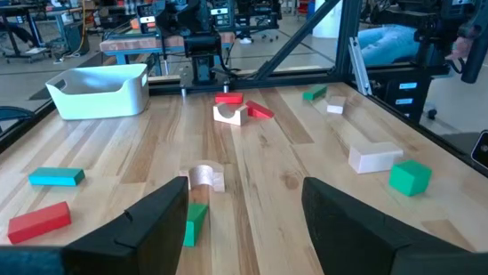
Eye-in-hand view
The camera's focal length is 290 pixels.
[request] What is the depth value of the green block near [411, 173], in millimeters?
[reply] 343 mm
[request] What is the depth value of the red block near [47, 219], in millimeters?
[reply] 328 mm
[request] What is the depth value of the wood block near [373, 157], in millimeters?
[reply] 388 mm
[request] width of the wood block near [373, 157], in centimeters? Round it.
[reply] 4 cm
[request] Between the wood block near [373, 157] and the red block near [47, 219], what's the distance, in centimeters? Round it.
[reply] 42 cm
